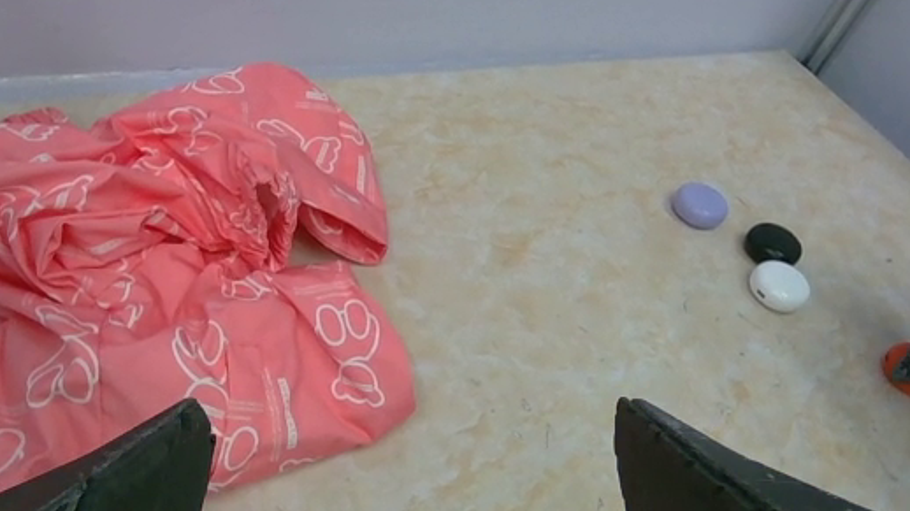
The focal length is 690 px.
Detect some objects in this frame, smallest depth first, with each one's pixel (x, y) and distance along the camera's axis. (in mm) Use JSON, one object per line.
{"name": "white earbud", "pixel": [777, 285], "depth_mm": 571}
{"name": "lavender earbud", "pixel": [698, 204], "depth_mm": 618}

